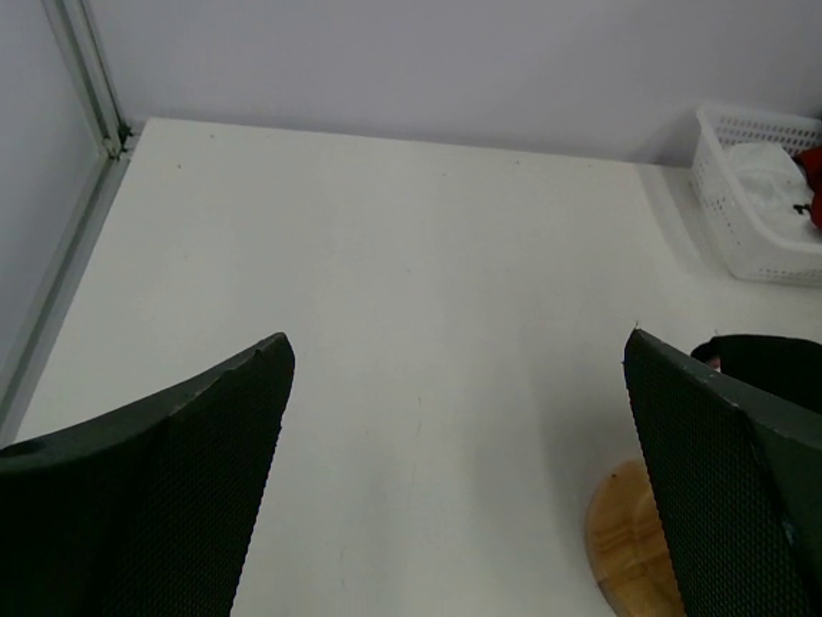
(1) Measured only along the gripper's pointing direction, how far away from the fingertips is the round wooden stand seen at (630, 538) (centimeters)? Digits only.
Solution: 3.9
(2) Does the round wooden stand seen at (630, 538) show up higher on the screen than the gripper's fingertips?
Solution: no
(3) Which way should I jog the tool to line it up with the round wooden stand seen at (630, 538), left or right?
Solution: right
